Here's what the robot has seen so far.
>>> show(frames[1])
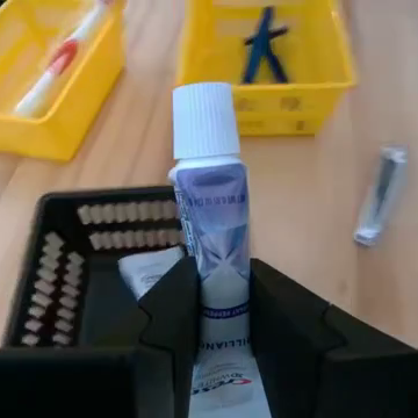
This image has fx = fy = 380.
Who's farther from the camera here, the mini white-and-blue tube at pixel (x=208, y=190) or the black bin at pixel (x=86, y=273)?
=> the black bin
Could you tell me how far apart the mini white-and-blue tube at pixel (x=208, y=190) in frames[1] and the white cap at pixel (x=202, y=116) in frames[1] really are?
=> 1.9 centimetres
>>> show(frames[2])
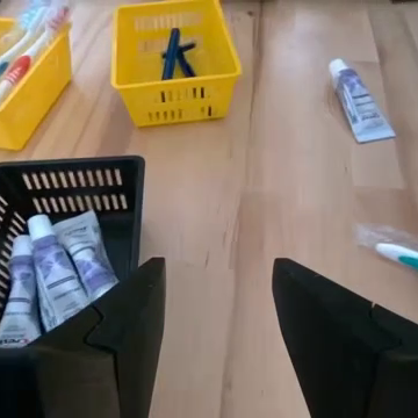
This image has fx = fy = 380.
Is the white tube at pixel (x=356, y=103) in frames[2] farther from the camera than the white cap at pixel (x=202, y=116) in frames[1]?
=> yep
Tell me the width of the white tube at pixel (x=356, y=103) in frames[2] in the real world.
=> 3.1 centimetres
